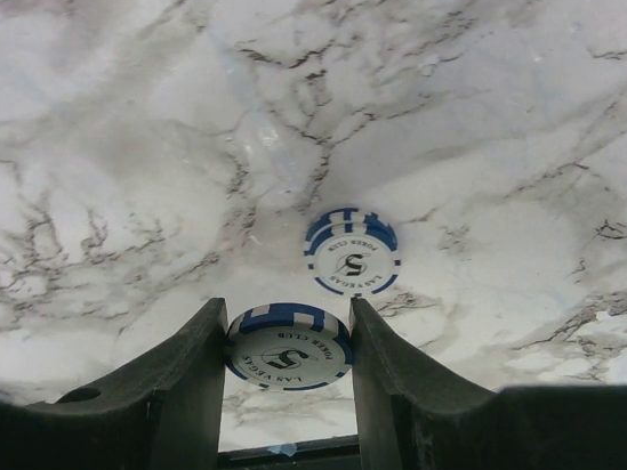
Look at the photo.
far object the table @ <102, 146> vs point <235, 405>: Point <235, 405>.
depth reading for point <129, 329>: 10.1 inches.
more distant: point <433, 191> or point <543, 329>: Point <543, 329>.
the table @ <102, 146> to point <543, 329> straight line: 8.6 inches.
